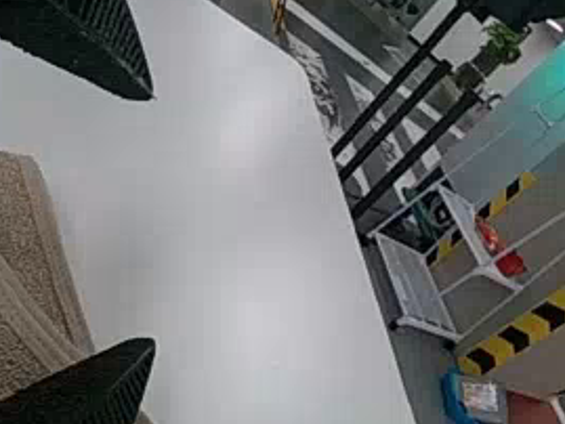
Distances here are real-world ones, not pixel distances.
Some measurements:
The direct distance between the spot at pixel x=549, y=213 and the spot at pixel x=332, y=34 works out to 386cm.
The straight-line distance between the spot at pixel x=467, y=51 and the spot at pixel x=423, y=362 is 647cm.
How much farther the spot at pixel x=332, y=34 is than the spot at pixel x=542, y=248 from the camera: 327cm.
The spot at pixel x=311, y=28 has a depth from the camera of 480cm.
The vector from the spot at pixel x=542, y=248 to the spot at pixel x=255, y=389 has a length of 203cm.
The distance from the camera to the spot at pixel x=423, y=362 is 193cm.
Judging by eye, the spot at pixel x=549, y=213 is 200cm from the camera.
